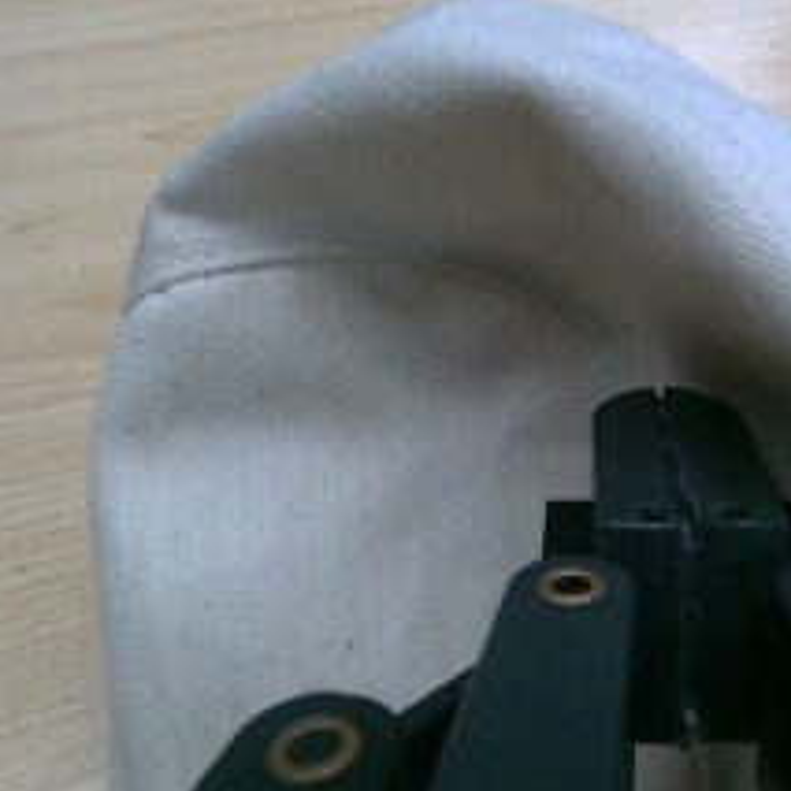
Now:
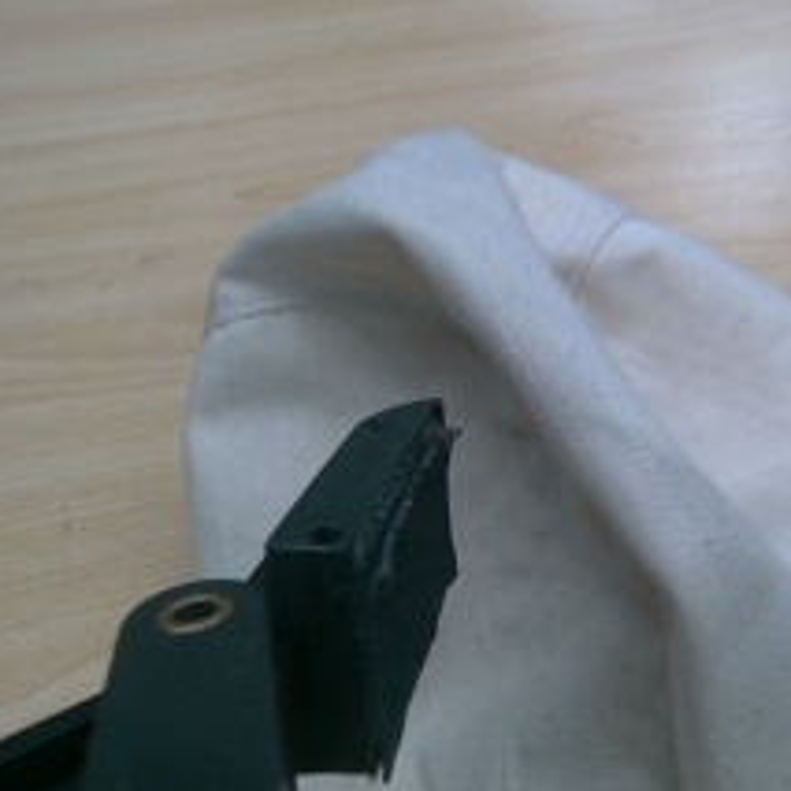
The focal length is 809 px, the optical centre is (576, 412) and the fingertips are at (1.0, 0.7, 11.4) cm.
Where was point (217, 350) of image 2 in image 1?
[153, 330]
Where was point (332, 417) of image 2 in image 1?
[345, 439]
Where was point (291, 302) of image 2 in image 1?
[280, 252]
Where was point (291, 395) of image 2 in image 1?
[277, 403]
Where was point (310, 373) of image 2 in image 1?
[308, 367]
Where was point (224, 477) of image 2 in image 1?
[166, 539]
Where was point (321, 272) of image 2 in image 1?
[335, 202]
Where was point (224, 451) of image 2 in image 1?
[165, 496]
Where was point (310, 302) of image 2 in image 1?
[310, 253]
